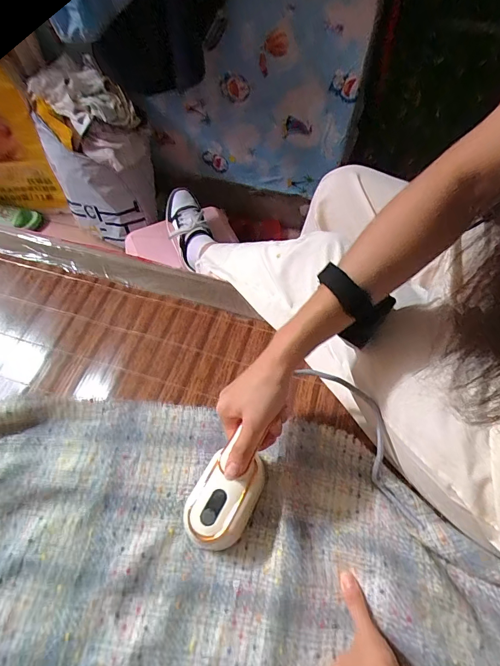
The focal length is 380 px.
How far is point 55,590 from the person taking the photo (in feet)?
1.336

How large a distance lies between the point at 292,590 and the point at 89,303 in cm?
48.4

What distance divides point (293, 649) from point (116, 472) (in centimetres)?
27.2

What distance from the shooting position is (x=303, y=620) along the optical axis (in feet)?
1.308

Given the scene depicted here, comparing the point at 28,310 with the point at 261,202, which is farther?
the point at 261,202

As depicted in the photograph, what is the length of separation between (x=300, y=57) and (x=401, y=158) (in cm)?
35.8

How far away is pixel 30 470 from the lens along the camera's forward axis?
0.466 m

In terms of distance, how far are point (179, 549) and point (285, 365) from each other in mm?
250

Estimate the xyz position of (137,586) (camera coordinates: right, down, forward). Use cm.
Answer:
(-12.4, 27.9, 41.4)

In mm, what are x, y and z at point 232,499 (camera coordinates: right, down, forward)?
(-20, 184, 414)

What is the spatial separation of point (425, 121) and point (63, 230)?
1105 mm

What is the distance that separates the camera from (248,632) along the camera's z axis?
0.392m

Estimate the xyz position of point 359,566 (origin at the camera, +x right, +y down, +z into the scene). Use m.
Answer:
(0.120, 0.255, 0.410)

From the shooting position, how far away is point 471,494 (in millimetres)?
356

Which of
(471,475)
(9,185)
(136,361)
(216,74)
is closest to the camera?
(471,475)

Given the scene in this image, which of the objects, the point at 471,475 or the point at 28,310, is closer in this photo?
the point at 471,475

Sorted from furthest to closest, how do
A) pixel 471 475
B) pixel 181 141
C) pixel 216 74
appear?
pixel 181 141, pixel 216 74, pixel 471 475

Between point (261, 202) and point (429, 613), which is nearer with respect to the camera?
point (429, 613)

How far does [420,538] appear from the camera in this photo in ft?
1.373

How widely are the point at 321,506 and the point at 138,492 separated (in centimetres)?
22.2

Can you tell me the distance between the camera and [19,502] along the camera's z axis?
44.7 cm

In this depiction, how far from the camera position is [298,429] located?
495 millimetres

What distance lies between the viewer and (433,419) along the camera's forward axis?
375 millimetres
